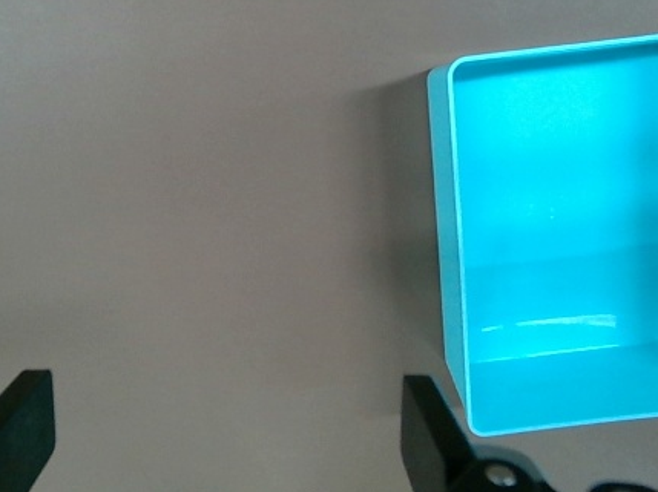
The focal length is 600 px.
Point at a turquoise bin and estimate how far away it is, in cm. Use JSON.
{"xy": [594, 163], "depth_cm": 56.5}
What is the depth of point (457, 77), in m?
0.549
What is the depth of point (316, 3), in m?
0.536
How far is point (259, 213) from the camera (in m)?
0.571
